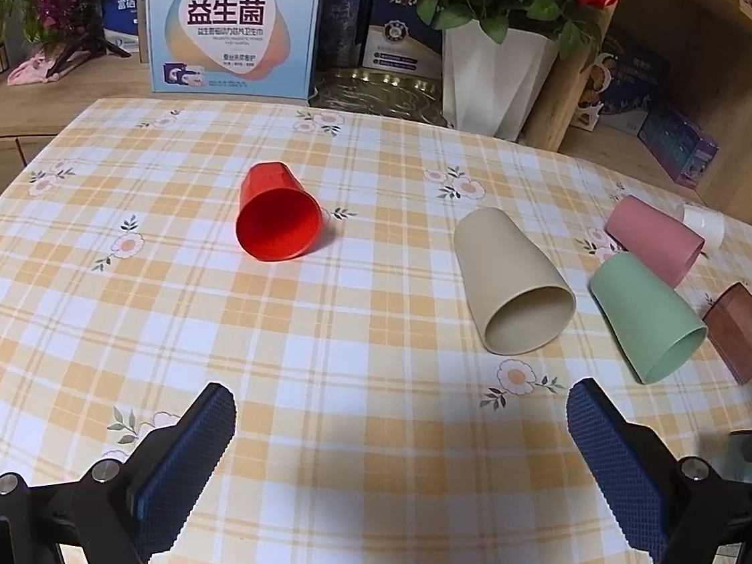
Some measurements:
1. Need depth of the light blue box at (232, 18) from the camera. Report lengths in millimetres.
481 millimetres
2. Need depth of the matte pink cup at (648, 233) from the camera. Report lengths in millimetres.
384 millimetres
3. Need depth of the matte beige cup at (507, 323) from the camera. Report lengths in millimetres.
309 millimetres
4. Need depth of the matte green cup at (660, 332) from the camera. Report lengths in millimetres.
266 millimetres
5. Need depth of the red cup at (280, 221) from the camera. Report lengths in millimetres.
335 millimetres
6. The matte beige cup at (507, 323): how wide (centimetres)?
6.4 centimetres
